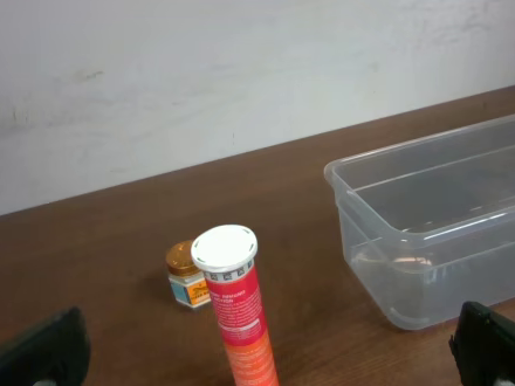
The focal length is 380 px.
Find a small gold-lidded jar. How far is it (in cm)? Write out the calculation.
Position in the image: (186, 276)
Endpoints: (174, 246), (196, 306)
Apparent span = √((196 - 174)² + (306 - 246)²) = 64 px
True span ≈ 5.8 cm
Distance from the camera = focal length × true span / apparent span = 380 × 5.8 / 64 = 34.4 cm
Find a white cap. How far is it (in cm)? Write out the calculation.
Position in the image: (225, 246)
Endpoints: (194, 258), (256, 237)
Apparent span = √((256 - 194)² + (258 - 237)²) = 65 px
True span ≈ 3.1 cm
Distance from the camera = focal length × true span / apparent span = 380 × 3.1 / 65 = 18.1 cm
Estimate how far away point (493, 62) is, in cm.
73.4
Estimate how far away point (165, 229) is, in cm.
47.3
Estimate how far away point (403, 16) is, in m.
0.639
